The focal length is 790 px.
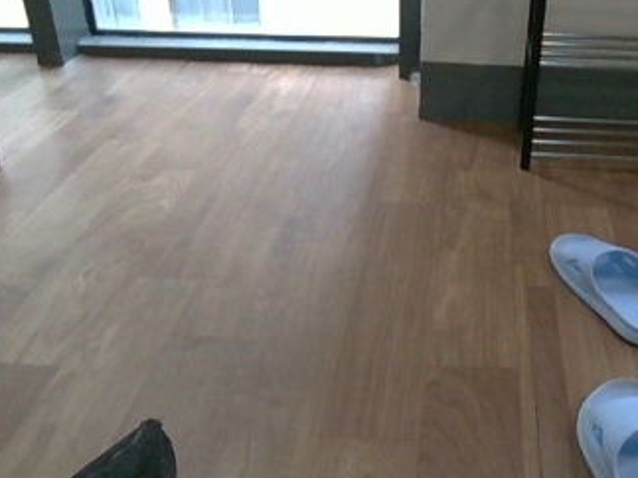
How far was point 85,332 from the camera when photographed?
1.011 metres

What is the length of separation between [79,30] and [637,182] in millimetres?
1543

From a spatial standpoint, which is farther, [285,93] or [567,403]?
[285,93]

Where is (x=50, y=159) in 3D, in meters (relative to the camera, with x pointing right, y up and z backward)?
(-0.488, 0.145, -1.525)

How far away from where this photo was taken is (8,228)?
128.6cm

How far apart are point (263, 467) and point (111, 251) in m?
0.522

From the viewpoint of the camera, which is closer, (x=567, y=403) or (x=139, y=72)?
(x=567, y=403)

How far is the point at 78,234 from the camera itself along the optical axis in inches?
49.25

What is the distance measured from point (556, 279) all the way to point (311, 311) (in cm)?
33.3

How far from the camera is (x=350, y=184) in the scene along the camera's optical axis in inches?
53.18

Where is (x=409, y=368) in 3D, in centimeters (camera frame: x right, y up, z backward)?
(10.5, -14.9, -89.8)

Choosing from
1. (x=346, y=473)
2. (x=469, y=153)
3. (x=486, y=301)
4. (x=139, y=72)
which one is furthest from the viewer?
(x=139, y=72)

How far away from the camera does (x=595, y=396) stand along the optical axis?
2.620 feet

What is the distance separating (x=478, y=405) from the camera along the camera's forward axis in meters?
0.834

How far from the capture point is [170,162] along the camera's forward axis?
4.837ft

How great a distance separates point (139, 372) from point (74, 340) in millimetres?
118

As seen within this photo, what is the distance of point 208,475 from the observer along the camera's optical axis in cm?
78.1

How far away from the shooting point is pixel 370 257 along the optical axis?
44.48 inches

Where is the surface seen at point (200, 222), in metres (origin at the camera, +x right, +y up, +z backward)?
(-0.180, 0.025, -1.259)

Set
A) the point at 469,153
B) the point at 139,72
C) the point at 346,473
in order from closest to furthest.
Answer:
the point at 346,473
the point at 469,153
the point at 139,72

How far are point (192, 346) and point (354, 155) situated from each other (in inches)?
24.02

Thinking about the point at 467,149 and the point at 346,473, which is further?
the point at 467,149

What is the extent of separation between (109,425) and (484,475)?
398mm
